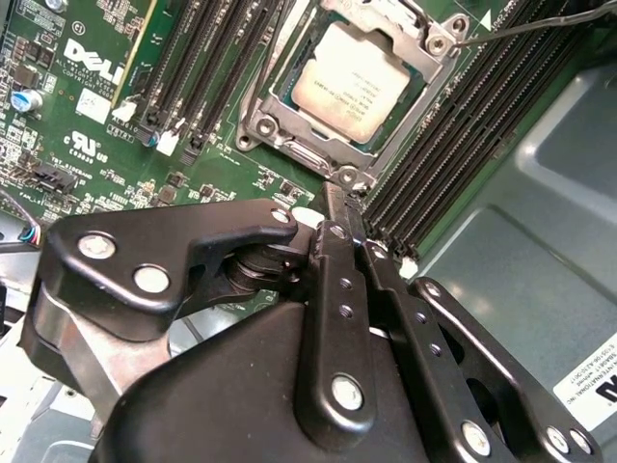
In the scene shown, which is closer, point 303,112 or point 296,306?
point 296,306

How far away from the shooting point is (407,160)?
7.60 inches

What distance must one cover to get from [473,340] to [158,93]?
0.517ft

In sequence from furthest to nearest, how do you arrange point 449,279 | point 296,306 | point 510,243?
point 449,279 → point 510,243 → point 296,306

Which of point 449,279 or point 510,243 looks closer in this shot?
point 510,243

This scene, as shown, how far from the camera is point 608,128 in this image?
0.523 feet

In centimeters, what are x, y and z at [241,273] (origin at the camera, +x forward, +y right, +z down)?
(10.9, -1.9, 1.3)

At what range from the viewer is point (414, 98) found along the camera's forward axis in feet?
0.59

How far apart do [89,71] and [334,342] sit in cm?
16.6

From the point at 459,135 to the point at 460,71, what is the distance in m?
0.03

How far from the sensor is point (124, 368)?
6.4cm

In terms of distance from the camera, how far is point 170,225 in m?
0.09

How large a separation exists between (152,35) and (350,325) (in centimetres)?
13.0

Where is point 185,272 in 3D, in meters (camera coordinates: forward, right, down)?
(0.076, -0.024, 0.009)

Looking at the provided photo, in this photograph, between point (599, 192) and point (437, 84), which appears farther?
point (437, 84)

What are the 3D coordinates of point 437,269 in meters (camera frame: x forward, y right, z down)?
(0.210, 0.072, 0.022)

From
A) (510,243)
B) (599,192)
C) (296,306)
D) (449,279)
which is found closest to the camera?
(296,306)

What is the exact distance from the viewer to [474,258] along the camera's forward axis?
0.19m

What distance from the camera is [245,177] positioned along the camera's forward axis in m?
0.19

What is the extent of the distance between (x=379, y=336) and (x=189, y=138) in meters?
0.13

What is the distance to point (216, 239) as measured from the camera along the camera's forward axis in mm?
90

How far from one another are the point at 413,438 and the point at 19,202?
0.21m

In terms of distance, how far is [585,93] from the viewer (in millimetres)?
179
